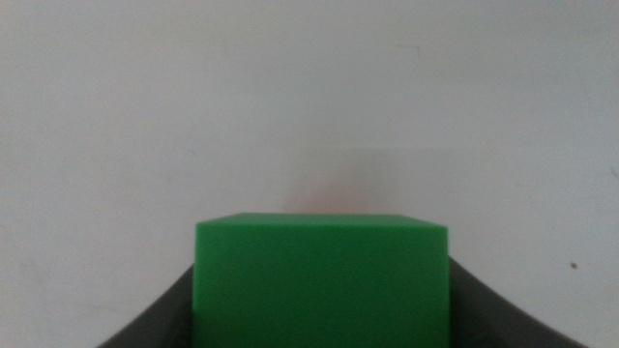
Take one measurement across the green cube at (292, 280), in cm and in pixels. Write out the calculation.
Real span ≈ 5.5 cm
Endpoints: (193, 280), (448, 280)
Span in the image = 448 − 193 = 255 px
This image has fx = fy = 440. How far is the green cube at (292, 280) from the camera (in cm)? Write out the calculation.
Depth = focal length × real span / span in the image = 440 × 5.5 / 255 = 9.5 cm
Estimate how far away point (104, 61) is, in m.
0.25
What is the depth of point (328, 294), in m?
0.09
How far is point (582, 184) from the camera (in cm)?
25.4
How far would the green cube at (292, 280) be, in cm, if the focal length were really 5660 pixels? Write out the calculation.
Depth = focal length × real span / span in the image = 5660 × 5.5 / 255 = 122.1 cm
